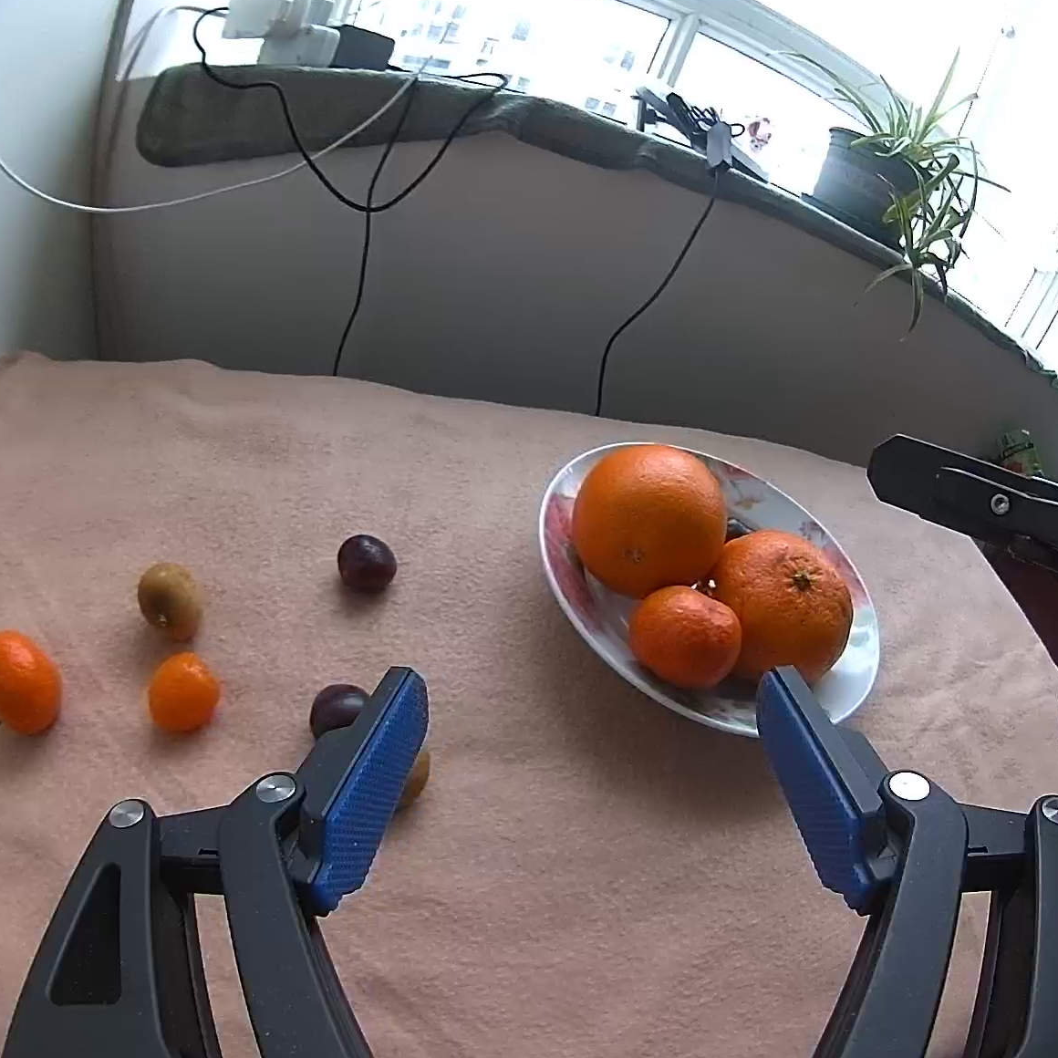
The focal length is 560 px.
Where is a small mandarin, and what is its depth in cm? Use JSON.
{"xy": [683, 635], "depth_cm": 18.6}
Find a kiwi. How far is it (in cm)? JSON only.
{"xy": [171, 601], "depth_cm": 15.8}
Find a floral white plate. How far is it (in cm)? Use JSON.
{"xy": [855, 679], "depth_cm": 23.4}
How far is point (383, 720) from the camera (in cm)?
9.4
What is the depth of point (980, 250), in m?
1.35
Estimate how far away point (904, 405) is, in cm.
64.8
